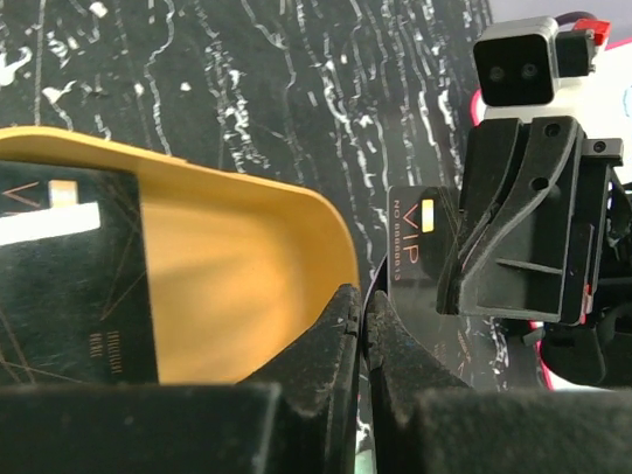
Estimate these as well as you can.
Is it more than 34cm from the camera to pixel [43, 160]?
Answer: No
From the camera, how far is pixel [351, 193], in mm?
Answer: Estimated at 358mm.
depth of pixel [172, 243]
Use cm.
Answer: Approximately 23.3cm.
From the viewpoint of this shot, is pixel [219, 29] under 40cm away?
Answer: Yes
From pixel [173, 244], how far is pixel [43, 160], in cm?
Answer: They're about 6.9cm apart.
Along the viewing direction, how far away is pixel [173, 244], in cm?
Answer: The depth is 23.4cm.
